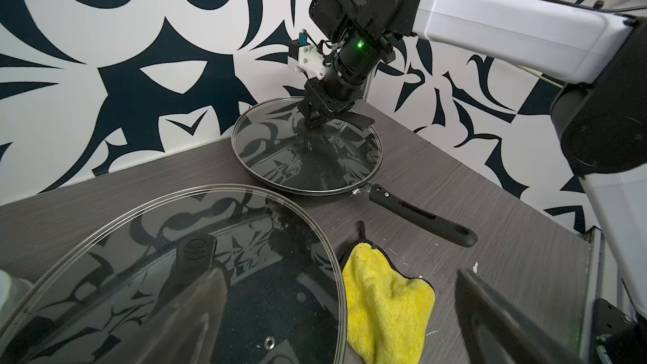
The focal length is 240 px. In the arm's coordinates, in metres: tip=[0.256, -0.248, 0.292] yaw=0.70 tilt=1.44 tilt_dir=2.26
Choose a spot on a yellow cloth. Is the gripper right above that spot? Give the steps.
Yellow cloth: at (391, 302)
Going straight down, the gripper lands: below the image
Error right in the image ≈ 0.111 m
Error up in the image ≈ 0.107 m
Image right, in the arm's axes = (cos(yaw), sin(yaw)) = (cos(0.70), sin(0.70)) = (0.765, 0.644)
Image up, in the arm's axes = (-sin(yaw), cos(yaw)) = (-0.644, 0.765)
Move = error right * image right + error up * image up = 0.111 * (0.765, 0.644) + 0.107 * (-0.644, 0.765) = (0.016, 0.153) m
Goal = tip + move = (0.256, -0.248) + (0.016, 0.153) = (0.272, -0.095) m
Length of the move = sqrt(0.016^2 + 0.153^2) = 0.154 m
Lined up (within 0.02 m)? 0.154 >= 0.02, so no
